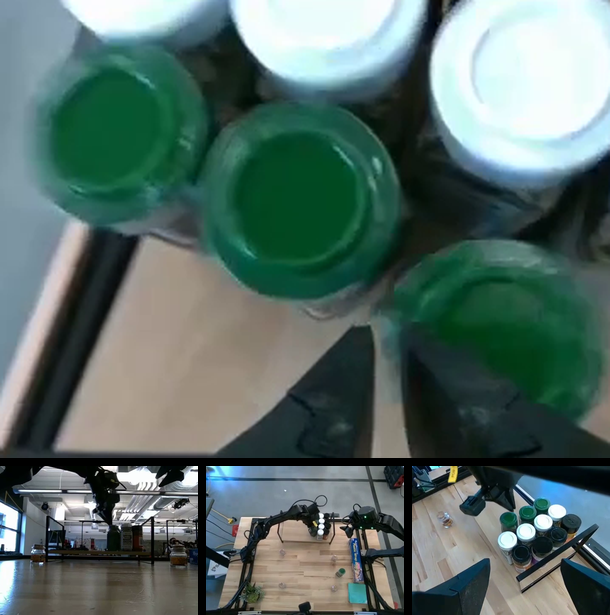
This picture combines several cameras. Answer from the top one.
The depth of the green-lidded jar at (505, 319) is 4.4 in.
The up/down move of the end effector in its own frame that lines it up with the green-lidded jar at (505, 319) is 0.2 in up.
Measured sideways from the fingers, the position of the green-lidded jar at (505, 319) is 1.0 in to the right.
